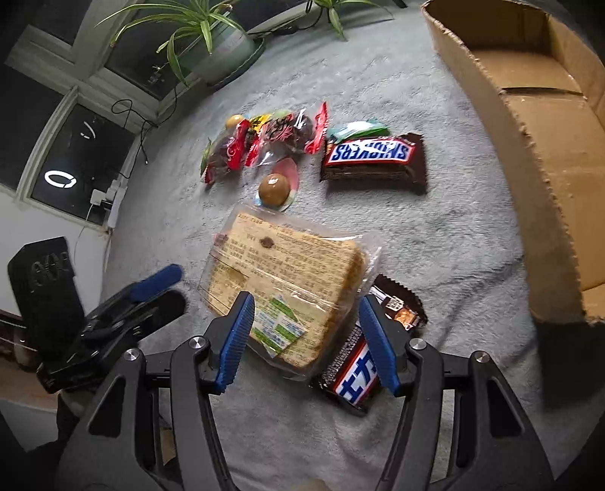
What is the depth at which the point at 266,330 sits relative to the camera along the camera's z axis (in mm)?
135

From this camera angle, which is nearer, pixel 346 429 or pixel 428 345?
pixel 428 345

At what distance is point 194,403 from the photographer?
0.153 feet

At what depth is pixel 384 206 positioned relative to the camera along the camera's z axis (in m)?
0.148

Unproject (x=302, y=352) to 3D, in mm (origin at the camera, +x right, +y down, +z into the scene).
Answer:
(-1, 64, 121)

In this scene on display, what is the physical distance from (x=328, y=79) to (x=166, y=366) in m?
0.279

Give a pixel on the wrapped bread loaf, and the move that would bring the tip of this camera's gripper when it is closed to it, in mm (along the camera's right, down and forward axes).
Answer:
[284, 280], offset (-13, -12, 9)

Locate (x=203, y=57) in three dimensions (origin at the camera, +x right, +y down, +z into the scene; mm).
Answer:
(-175, -317, 285)

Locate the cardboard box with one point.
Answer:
(548, 159)

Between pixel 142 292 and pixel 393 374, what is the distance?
214 millimetres

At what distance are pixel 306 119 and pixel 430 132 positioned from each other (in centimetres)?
10.4

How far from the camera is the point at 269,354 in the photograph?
0.132 m

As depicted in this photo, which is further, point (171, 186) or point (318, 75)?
point (171, 186)

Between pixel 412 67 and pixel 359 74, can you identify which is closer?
pixel 412 67

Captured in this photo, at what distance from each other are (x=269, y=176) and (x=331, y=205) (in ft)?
0.196

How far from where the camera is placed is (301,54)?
10.33 inches

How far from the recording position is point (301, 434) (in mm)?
129

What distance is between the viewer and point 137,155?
603 mm

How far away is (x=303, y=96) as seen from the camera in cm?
22.6
